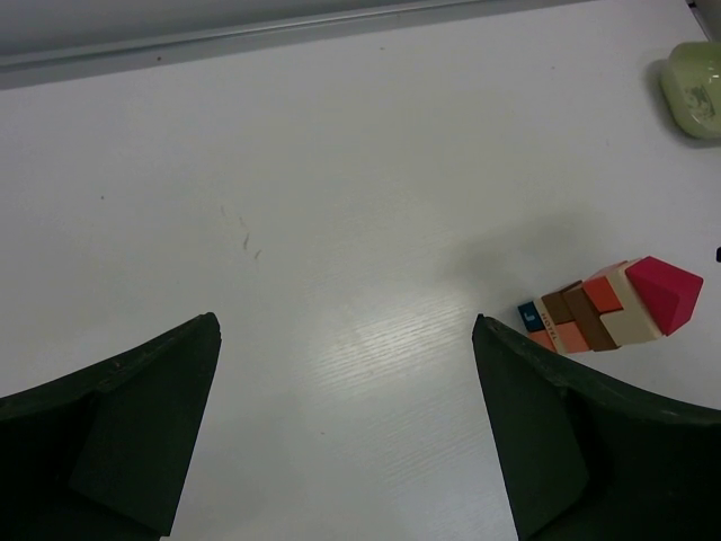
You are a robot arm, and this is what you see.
Query: Still short of the orange block located at [571, 337] after the jaws advance 8 centimeters straight ahead? True or false?
Result: true
Query: does the red block located at [667, 287] fall within 70 centimeters of gripper tips
True or false?
Result: true
